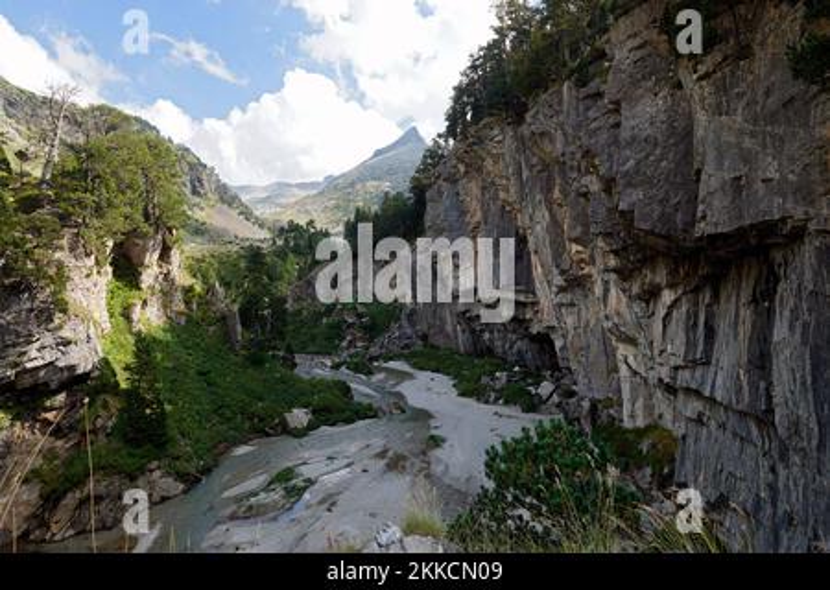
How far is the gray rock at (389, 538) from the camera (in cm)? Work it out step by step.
Edges: (374, 536), (403, 536)
Real size ≈ 33.5 cm
Size in pixels = 403 − 374 = 29 px
Focal length ≈ 510 px
Distance = focal length × real size / size in pixels = 510 × 33.5 / 29 = 589.1 cm
